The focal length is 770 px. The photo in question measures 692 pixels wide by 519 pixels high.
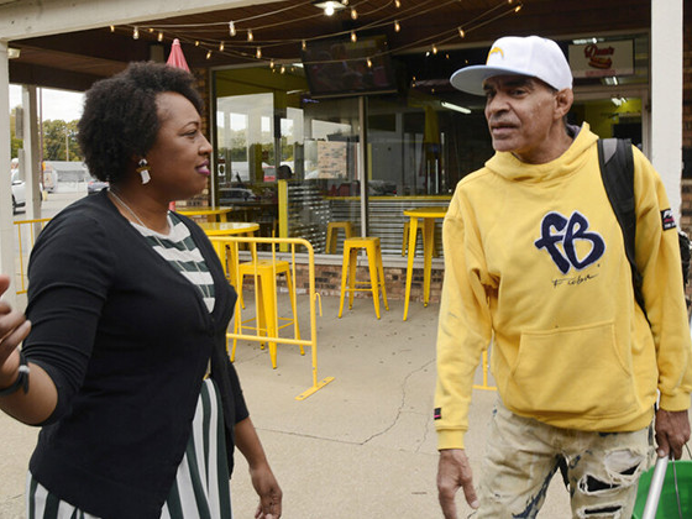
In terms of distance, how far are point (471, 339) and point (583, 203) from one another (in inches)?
19.3

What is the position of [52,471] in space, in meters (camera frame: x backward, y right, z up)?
(-1.65, -0.63, -0.46)

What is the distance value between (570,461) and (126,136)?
1471 mm

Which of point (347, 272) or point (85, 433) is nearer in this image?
point (85, 433)

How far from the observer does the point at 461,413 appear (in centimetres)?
211

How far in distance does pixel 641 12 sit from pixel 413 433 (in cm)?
513

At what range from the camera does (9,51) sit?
822cm

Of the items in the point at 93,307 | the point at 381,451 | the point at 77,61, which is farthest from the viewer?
the point at 77,61

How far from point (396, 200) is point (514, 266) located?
7.17 meters

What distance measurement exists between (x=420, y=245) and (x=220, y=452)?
7.27 m

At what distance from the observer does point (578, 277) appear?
204cm

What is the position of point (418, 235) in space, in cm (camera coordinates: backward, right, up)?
(-912, 85, 28)

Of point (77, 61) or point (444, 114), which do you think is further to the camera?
point (77, 61)

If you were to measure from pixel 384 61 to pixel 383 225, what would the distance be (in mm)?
1914

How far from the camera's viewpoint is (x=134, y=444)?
5.48 feet

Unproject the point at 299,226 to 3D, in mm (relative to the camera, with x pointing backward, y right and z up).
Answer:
(-9801, -589, 416)

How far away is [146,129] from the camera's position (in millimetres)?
1838

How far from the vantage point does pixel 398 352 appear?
6.65 meters

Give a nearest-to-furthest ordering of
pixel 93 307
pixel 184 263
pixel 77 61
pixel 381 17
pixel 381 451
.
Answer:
1. pixel 93 307
2. pixel 184 263
3. pixel 381 451
4. pixel 381 17
5. pixel 77 61

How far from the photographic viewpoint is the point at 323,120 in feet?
31.3

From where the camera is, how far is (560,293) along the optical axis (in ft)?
6.67

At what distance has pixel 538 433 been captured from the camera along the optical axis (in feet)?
7.08
